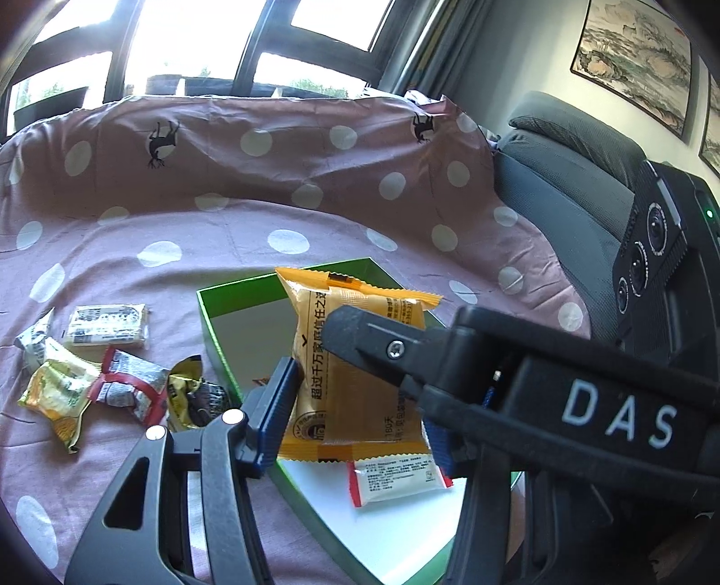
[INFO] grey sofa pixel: column 563, row 180
